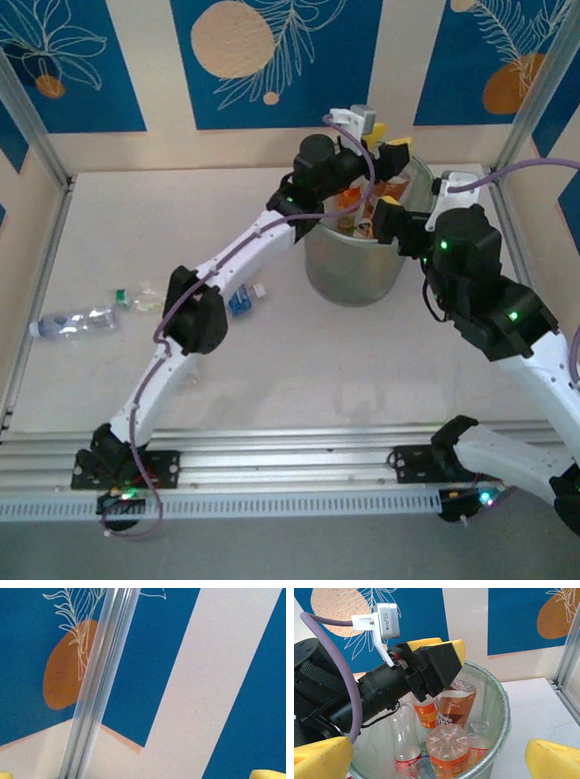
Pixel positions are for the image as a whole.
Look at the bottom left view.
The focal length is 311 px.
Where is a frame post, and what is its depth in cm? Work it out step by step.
Pixel: (110, 640)
Edge pixels: (97, 632), (125, 641)
Apparent span = sqrt((125 - 97)**2 + (641 - 632)**2) = 29 px
True span ~ 5.1 cm
Depth = focal length * true span / apparent span = 311 * 5.1 / 29 = 54.7 cm
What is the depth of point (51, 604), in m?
0.42
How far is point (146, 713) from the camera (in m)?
0.54
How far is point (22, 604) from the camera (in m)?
0.38
